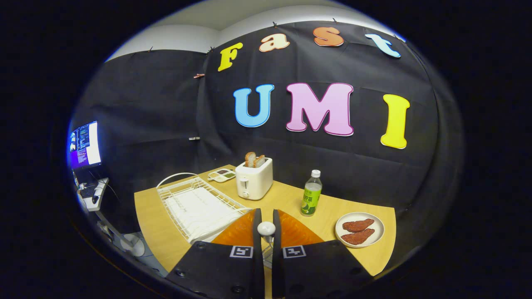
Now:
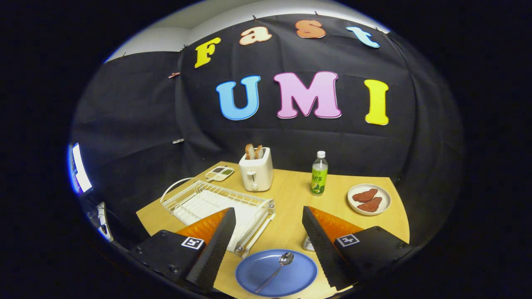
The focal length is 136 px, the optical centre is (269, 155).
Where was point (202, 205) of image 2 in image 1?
[192, 200]
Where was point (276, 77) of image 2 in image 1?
[289, 87]
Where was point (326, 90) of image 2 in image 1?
[339, 104]
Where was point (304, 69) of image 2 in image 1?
[318, 80]
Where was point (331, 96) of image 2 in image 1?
[343, 111]
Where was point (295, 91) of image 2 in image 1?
[306, 104]
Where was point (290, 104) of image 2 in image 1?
[300, 116]
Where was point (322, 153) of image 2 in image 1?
[317, 172]
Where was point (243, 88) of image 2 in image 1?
[257, 95]
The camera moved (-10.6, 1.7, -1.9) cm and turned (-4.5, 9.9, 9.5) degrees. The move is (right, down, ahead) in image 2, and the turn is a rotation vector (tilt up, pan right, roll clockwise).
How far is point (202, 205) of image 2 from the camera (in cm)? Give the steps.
Match in image 1: (192, 200)
Lens distortion: too large to triangulate
Estimated depth ~ 49.8 cm
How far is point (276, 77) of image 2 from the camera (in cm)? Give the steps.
Match in image 1: (289, 87)
Lens distortion: too large to triangulate
Estimated depth ~ 61.5 cm
